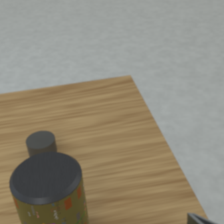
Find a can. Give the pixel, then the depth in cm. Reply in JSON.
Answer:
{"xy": [52, 207], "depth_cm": 31.1}

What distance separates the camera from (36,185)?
12.65 inches

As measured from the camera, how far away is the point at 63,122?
597mm

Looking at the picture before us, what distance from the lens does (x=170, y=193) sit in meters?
0.447

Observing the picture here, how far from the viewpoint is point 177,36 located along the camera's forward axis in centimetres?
282.2

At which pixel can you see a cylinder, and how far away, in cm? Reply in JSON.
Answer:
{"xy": [40, 142], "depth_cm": 51.2}

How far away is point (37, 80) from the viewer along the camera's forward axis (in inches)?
90.98

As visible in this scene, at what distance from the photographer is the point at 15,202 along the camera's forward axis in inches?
12.75

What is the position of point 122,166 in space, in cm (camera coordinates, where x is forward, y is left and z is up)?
(49.5, -1.6, -8.1)

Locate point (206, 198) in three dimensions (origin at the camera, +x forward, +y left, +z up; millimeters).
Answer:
(1368, -386, -354)

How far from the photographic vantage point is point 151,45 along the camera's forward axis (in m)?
2.701

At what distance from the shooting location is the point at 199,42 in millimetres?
2691
